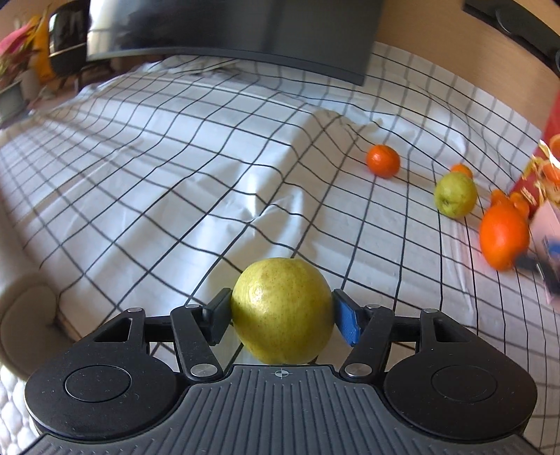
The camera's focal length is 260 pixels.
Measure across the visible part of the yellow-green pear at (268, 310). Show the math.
Physical size ~ 5.1 cm
Opposite edges: (231, 312), (333, 309)
Size in the image = sqrt((333 - 231)**2 + (312 - 309)**2) = 102 px
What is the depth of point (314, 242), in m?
0.230
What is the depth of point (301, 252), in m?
0.219
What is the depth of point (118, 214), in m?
0.220
